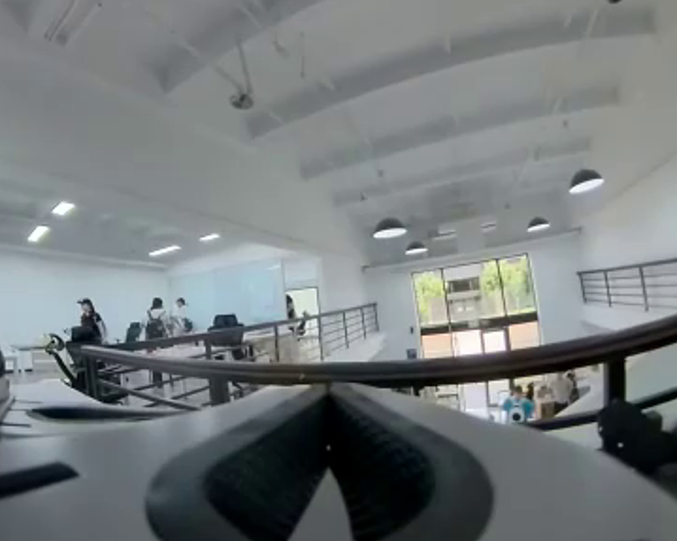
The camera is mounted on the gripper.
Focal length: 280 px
Input: Let me know the depth of pixel (93,125). Give it in feet. No need to be exact.
Output: ~6 ft.
Input: What's the distance to pixel (317,27) from the camera position (feet)? No need to be exact.
Output: ~7 ft.
Input: From the viewpoint of this shot, is pixel (295,146) under 28 ft away? Reply YES or NO.
Output: YES.
